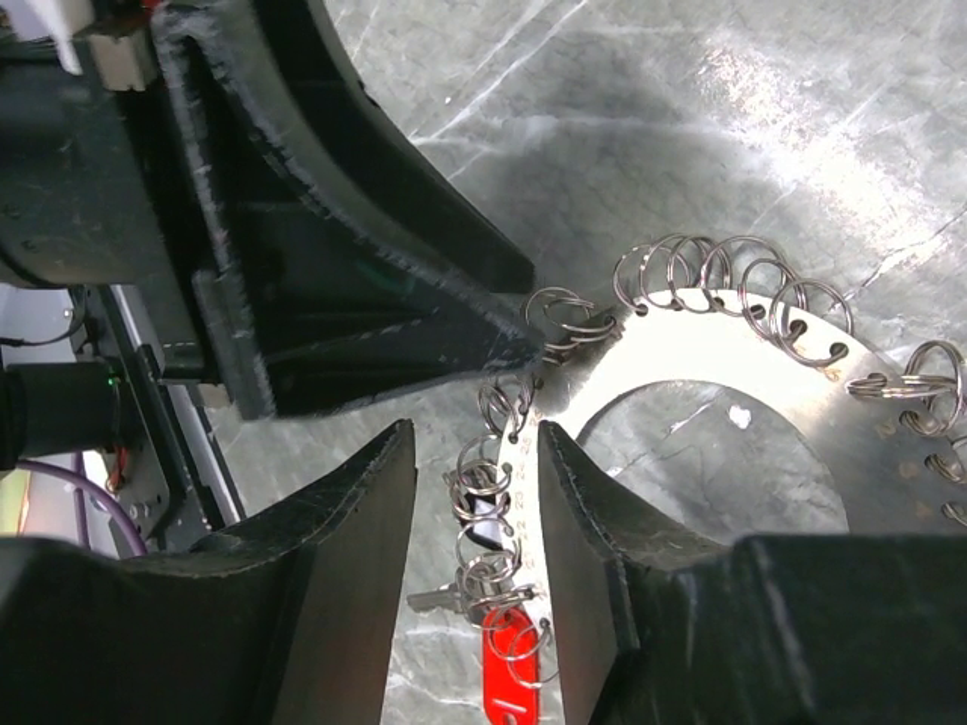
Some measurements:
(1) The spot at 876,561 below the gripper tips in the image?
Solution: Yes
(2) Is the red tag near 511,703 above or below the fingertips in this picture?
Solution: Below
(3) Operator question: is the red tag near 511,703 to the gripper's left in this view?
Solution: No
